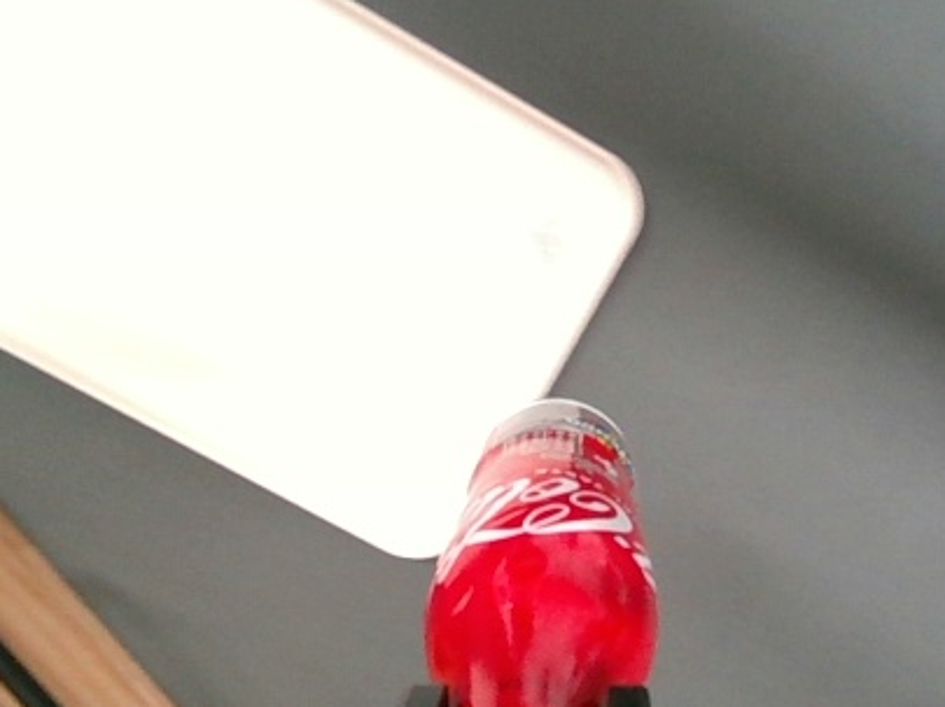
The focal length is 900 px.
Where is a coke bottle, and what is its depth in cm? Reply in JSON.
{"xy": [542, 579], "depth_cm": 17.0}
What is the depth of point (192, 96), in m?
0.503
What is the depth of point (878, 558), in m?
0.570
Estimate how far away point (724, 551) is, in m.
0.565
